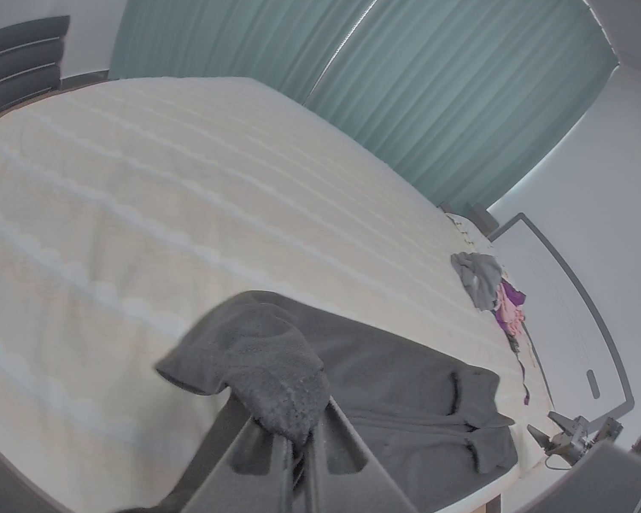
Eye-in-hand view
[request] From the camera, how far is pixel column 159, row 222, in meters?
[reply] 0.174 m
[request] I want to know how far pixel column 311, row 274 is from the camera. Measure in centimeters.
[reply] 25.6 cm
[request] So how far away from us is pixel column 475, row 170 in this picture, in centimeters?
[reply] 153.6 cm
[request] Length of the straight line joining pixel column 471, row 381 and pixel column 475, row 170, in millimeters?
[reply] 1823 mm
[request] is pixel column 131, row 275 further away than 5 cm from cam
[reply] yes
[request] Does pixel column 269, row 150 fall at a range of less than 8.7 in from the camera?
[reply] no
